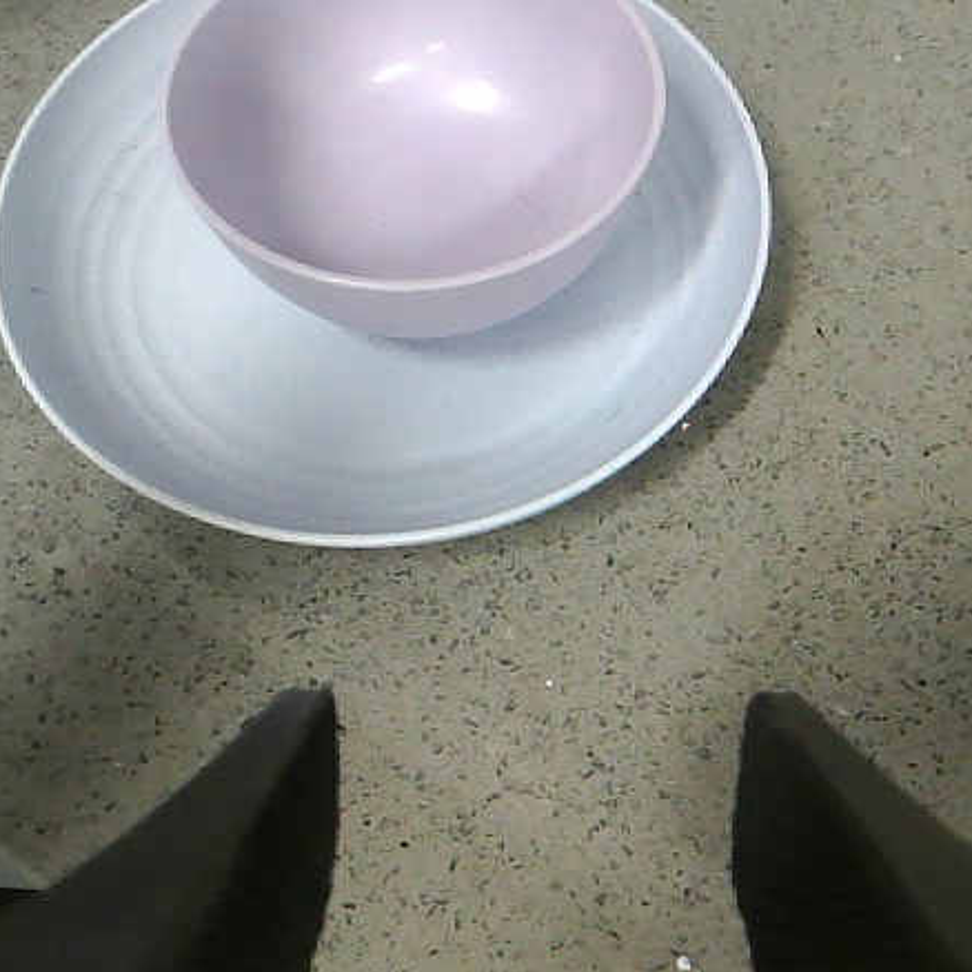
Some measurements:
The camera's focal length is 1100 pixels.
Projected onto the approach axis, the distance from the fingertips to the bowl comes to 10.0 inches.
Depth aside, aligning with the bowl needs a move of 1.4 inches left and 1.8 inches up.
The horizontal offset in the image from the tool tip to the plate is 3.0 inches left.
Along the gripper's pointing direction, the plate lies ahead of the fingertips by 7.5 inches.
